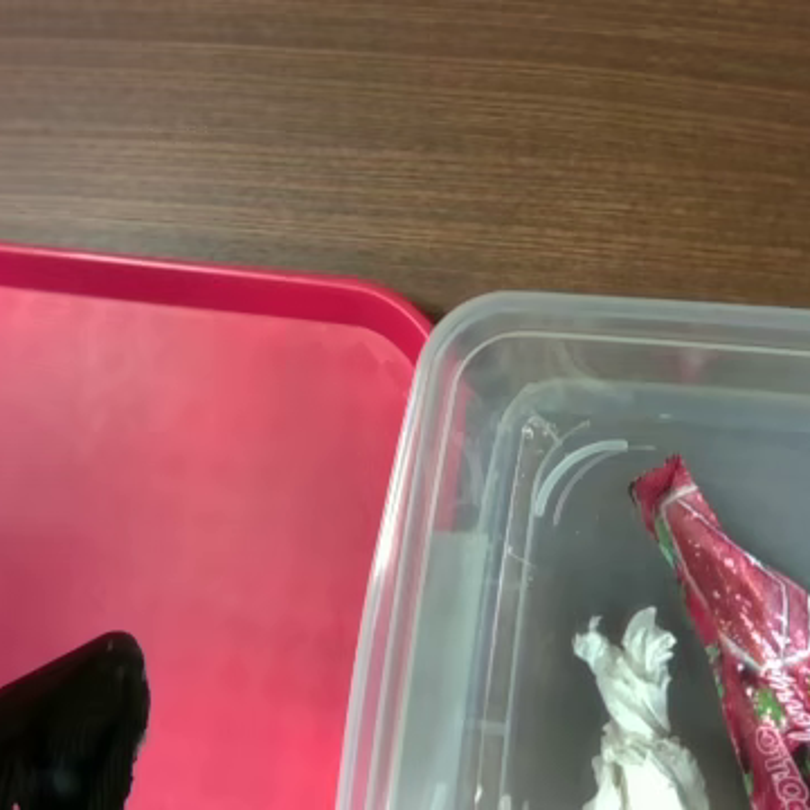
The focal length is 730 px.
The forward distance from the fingertips along the tool axis to the red wrapper at <779, 642> is 0.09 m.
The side of the gripper that the red wrapper at <779, 642> is on is the right.
To line up with the red tray at <88, 428>, the gripper must shift left.
